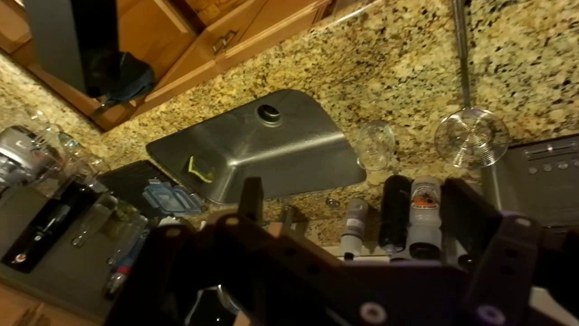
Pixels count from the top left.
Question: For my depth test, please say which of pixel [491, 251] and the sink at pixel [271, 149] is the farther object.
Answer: The sink at pixel [271, 149].

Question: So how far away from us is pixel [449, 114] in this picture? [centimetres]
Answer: 72.4 cm.

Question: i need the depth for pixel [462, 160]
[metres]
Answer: 0.788 m.

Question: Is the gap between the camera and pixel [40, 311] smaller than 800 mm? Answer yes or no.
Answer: No.

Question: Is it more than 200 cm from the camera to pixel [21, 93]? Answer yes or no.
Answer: No.

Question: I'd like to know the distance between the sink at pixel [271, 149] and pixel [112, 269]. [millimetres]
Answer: 1009 mm.

